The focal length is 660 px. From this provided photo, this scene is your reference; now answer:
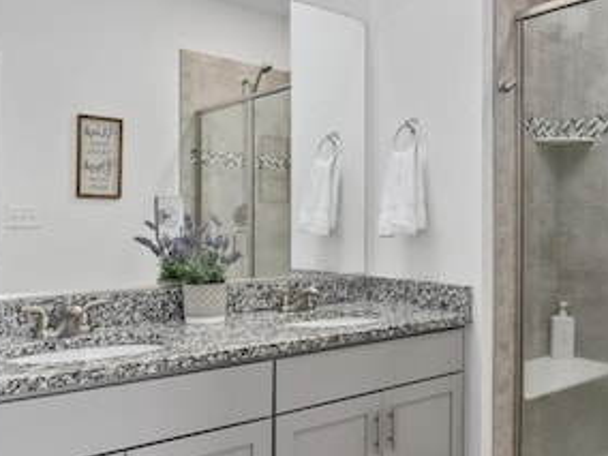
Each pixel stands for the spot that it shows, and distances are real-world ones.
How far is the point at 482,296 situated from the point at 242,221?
916mm

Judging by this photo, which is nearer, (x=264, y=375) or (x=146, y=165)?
(x=264, y=375)

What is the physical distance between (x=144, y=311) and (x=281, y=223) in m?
0.61

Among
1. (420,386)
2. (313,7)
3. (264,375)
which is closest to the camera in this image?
(264,375)

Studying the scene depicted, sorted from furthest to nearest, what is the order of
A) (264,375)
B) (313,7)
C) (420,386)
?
(313,7) → (420,386) → (264,375)

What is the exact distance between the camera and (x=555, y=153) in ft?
7.41

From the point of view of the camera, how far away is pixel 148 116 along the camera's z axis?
2251mm

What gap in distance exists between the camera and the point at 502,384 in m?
2.29

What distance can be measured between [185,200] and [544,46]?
1.37 metres

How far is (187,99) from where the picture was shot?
2316mm

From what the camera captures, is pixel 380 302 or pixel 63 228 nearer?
pixel 63 228

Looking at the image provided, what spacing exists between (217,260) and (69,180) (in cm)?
51

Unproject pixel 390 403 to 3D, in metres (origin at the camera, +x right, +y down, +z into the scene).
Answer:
(0.28, 0.56, 2.07)

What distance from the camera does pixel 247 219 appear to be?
2.49 meters

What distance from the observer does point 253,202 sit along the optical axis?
2.50m

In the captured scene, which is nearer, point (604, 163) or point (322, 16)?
point (604, 163)

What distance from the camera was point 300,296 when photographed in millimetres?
2531

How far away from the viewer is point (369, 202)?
2723 millimetres

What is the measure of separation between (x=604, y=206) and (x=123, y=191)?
157 cm

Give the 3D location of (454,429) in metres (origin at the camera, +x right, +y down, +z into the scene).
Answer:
(0.54, 0.72, 2.27)

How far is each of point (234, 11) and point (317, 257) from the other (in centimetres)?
96

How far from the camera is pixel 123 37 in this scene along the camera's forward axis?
2.23 meters

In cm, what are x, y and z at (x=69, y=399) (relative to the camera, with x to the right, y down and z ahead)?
(-50, 38, 153)
